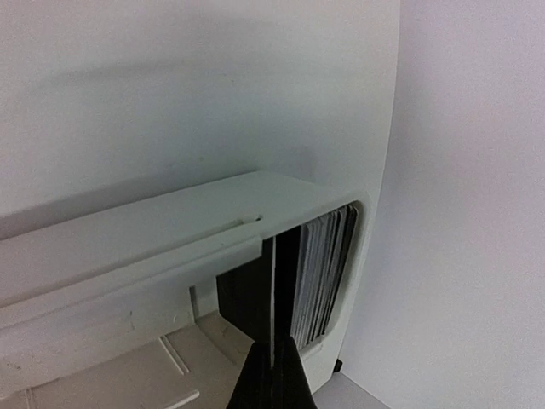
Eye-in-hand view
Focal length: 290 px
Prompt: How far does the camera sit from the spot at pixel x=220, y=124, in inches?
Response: I'd say 5.3 inches.

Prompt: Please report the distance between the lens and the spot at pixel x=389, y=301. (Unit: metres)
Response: It's 0.343 metres away.

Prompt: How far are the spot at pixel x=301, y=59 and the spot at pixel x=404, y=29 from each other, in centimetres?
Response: 16.5 centimetres

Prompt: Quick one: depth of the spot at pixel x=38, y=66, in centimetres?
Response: 7.4 centimetres.

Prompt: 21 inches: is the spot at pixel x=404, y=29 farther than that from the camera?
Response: No

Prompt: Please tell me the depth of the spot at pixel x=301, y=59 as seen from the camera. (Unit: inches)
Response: Roughly 6.0 inches.

